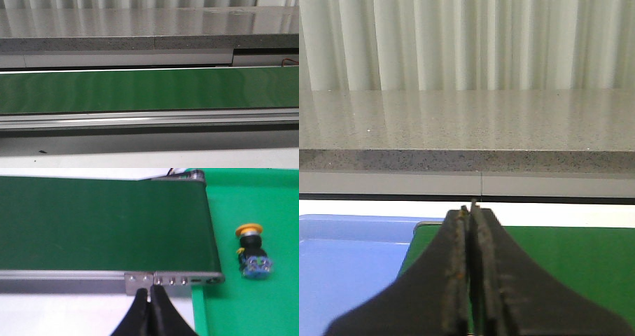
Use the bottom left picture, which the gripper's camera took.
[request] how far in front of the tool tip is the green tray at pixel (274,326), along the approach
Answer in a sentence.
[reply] The axial distance from the jaws to the green tray at pixel (274,326) is 16.4 cm.
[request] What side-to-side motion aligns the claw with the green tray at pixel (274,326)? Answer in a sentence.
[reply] For the fingers to line up with the green tray at pixel (274,326), the hand should shift 15.3 cm right.
